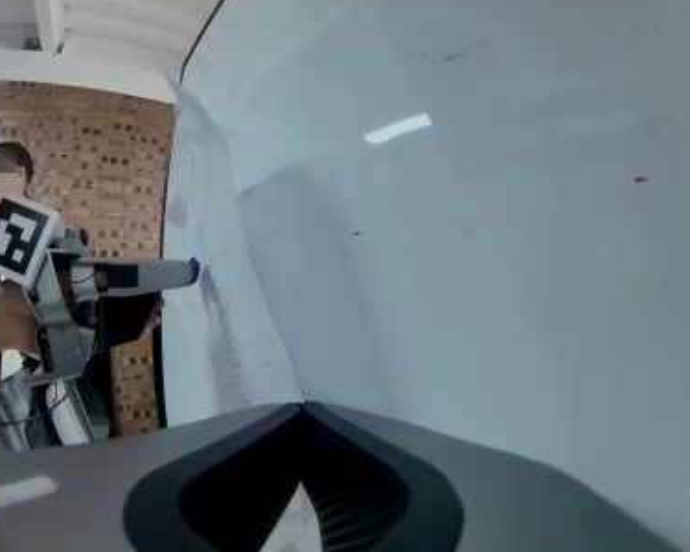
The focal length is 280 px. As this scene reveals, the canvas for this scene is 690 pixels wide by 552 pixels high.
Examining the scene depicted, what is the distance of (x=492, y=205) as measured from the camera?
0.337 feet

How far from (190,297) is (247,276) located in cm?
17.5

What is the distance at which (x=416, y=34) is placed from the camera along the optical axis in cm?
12.1

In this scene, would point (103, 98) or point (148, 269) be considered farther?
point (103, 98)

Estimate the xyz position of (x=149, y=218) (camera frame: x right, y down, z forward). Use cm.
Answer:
(-118.2, -35.9, 142.9)

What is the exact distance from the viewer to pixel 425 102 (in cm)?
12.0

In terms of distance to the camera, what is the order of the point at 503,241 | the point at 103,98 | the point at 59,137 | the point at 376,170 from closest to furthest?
the point at 503,241
the point at 376,170
the point at 59,137
the point at 103,98

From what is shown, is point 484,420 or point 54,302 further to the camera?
point 54,302

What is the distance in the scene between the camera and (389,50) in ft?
0.437

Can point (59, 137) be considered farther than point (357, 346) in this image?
Yes

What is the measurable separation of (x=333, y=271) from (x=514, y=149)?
0.107 metres

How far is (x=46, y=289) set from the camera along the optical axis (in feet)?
0.484

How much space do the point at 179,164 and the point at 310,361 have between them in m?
0.457

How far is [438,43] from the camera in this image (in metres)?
0.113

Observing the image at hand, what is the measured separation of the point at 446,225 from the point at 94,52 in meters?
2.566

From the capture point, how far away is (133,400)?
4.208 feet

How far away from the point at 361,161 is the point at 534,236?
95 millimetres

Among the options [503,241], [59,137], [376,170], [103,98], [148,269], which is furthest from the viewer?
[103,98]

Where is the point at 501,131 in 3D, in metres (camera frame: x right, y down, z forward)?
(0.063, -0.056, 0.098)

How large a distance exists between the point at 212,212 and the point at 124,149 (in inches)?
66.77

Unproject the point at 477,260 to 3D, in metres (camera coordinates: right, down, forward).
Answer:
(0.052, -0.006, 0.107)

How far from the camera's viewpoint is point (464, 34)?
10.4 centimetres

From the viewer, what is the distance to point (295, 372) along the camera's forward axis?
181 millimetres
